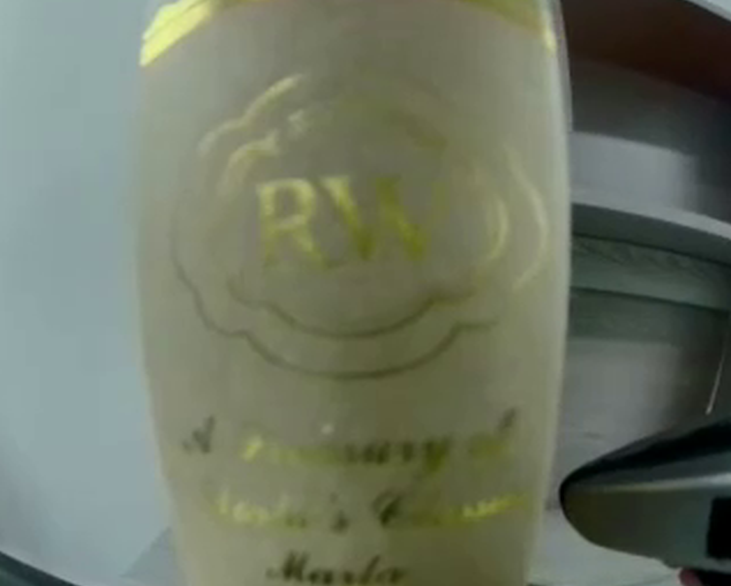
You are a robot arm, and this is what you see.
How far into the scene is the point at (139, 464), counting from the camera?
Approx. 452 mm
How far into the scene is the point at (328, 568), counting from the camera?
Approx. 35 mm
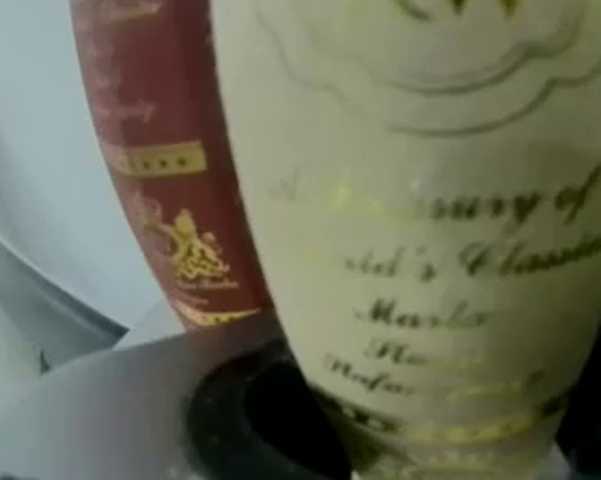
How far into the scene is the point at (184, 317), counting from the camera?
Approx. 145 mm
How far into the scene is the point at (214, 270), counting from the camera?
Approx. 115 mm
